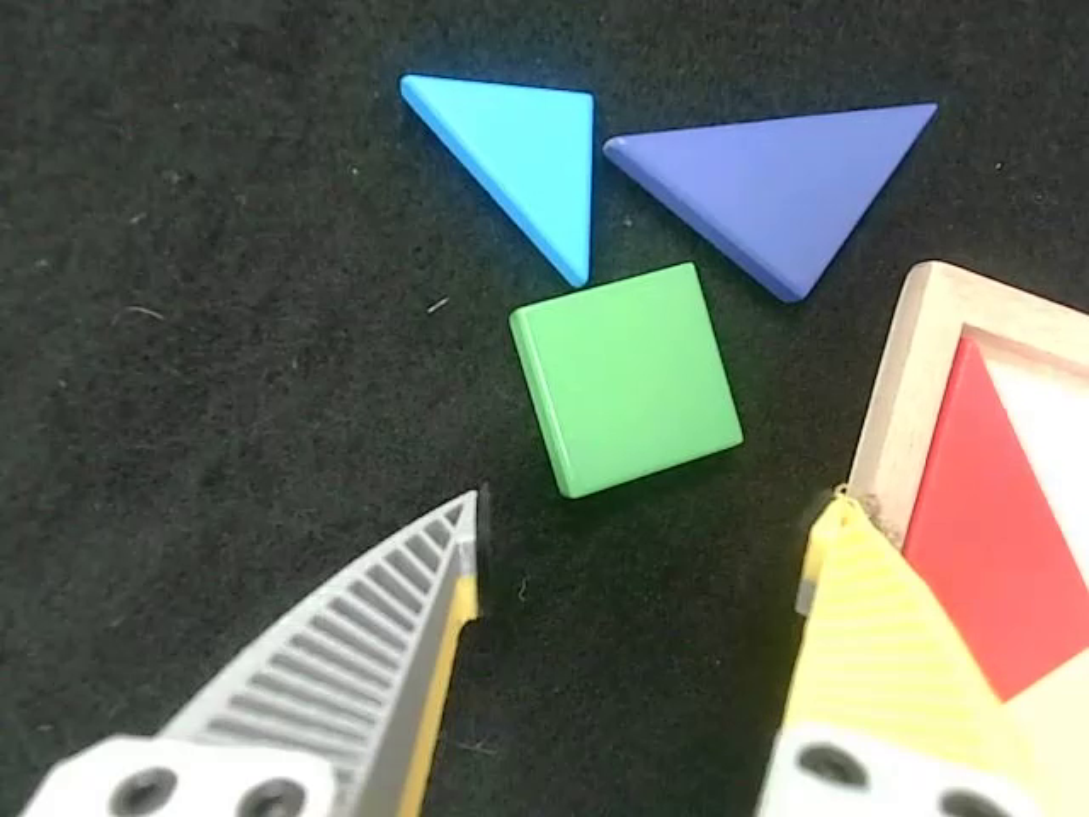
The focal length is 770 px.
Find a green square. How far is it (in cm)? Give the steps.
Location: (628, 380)
Opposite edges: (599, 286), (653, 473)
Size in pixels = √((653 − 599)² + (473 − 286)²) = 195 px
Actual size ≈ 3.5 cm
Depth = focal length × actual size / size in pixels = 770 × 3.5 / 195 = 13.8 cm
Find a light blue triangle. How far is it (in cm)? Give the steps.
Location: (519, 162)
Opposite edges: (484, 188), (590, 94)
Size in pixels = √((590 − 484)² + (188 − 94)²) = 142 px
Actual size ≈ 2.5 cm
Depth = focal length × actual size / size in pixels = 770 × 2.5 / 142 = 13.6 cm
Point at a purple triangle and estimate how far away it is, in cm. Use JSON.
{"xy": [775, 179], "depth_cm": 14.4}
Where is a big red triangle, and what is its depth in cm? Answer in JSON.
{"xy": [1008, 537], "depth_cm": 15.3}
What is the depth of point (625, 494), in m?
0.148
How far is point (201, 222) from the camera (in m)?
0.135
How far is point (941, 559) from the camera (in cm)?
15.1
